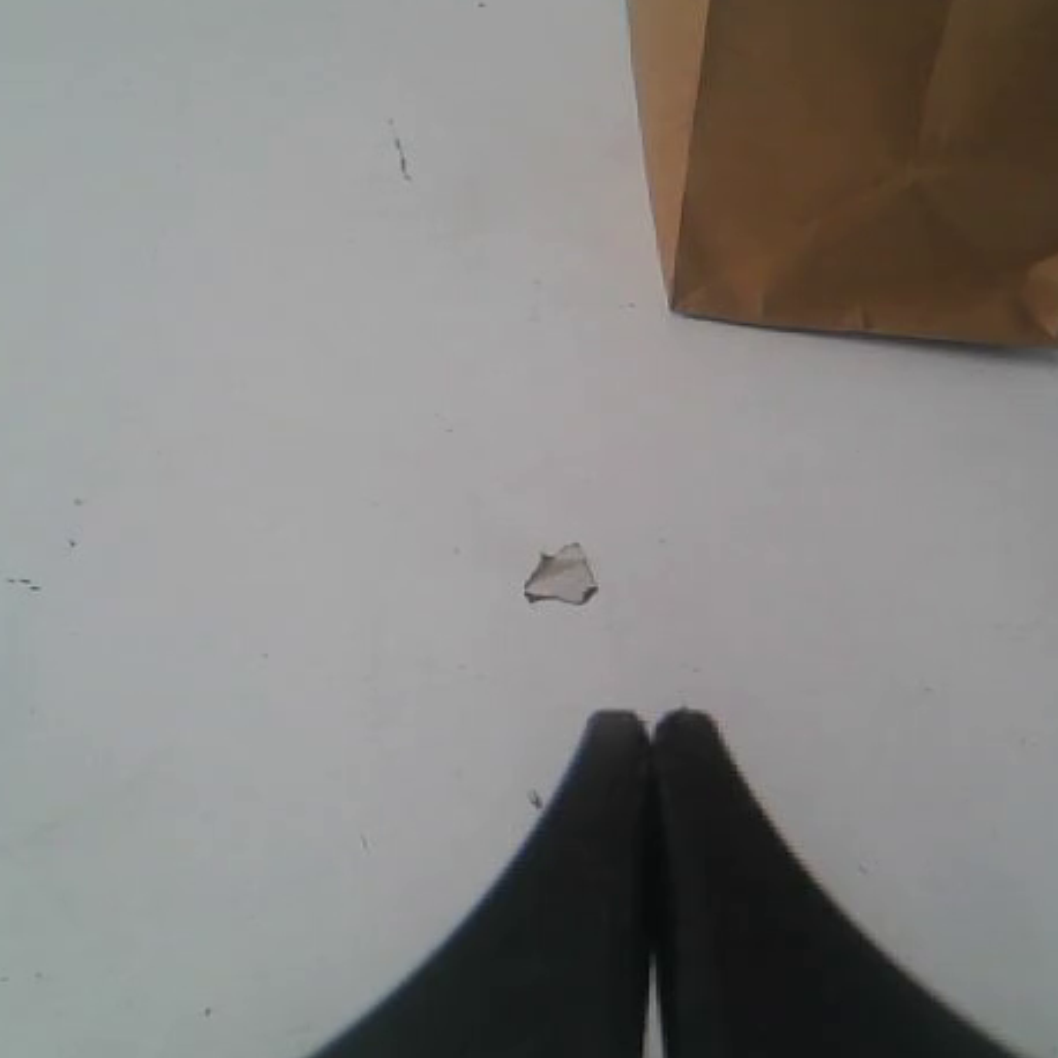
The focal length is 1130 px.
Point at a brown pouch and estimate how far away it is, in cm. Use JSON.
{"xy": [881, 160], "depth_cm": 37.3}
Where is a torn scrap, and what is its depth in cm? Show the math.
Pixel: (562, 576)
Edges: (525, 594), (589, 569)
Apparent size = √((589 − 525)² + (594 − 569)²) = 69 px
Actual size ≈ 2.1 cm
Distance = focal length × actual size ÷ apparent size = 1130 × 2.1 ÷ 69 = 34.4 cm
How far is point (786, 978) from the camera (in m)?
0.071
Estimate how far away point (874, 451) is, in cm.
38.9
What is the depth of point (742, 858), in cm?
8.6
